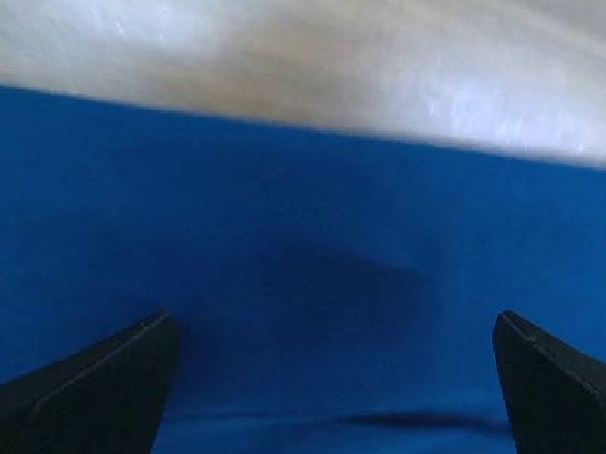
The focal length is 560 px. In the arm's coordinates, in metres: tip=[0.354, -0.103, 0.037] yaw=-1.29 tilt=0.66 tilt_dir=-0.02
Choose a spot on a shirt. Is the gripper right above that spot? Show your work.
Shirt: pixel (325, 220)
Going straight down, the gripper lands at: (322, 306)
Error right in the image ≈ 0.001 m
Error up in the image ≈ 0.026 m
Image right, in the arm's axes = (cos(yaw), sin(yaw)) = (cos(-1.29), sin(-1.29)) = (0.277, -0.961)
Image up, in the arm's axes = (-sin(yaw), cos(yaw)) = (0.961, 0.277)
Move = error right × image right + error up × image up = 0.001 × (0.277, -0.961) + 0.026 × (0.961, 0.277) = (0.025, 0.006) m
New position = tip + move = (0.354, -0.103) + (0.025, 0.006) = (0.379, -0.097) m
Distance to move = √(0.025² + 0.006²) = 0.026 m
Lined up (within 0.02 m)? 0.026 ≥ 0.02, so no
